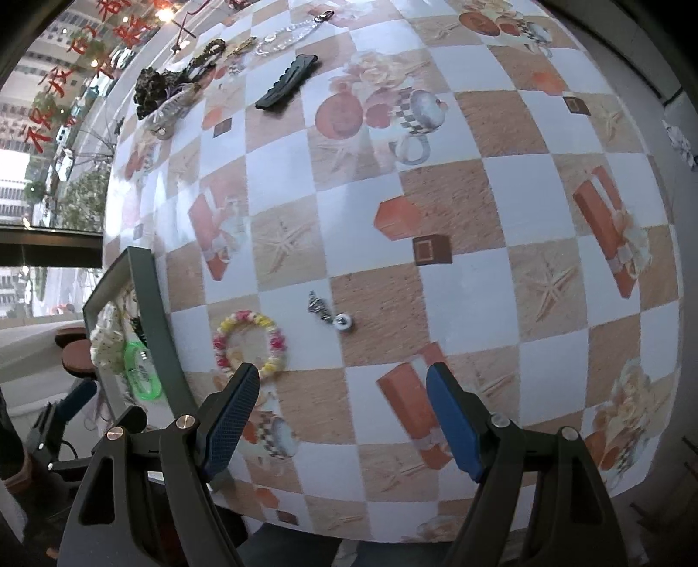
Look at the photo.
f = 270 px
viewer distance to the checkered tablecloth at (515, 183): 14.8 centimeters.
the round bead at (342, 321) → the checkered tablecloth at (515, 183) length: 16.1 centimeters.
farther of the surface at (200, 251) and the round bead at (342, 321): The surface at (200, 251).
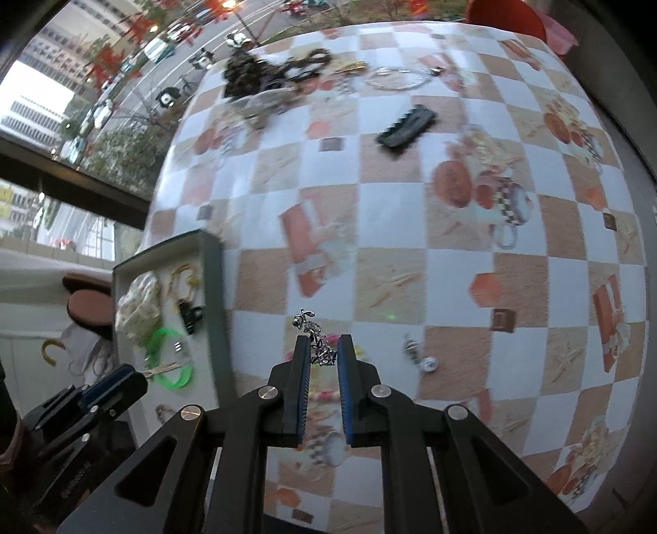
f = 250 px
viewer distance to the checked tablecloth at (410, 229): 21.4 centimeters.
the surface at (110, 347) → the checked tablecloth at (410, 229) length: 76.2 centimeters.
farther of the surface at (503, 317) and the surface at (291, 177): The surface at (291, 177).
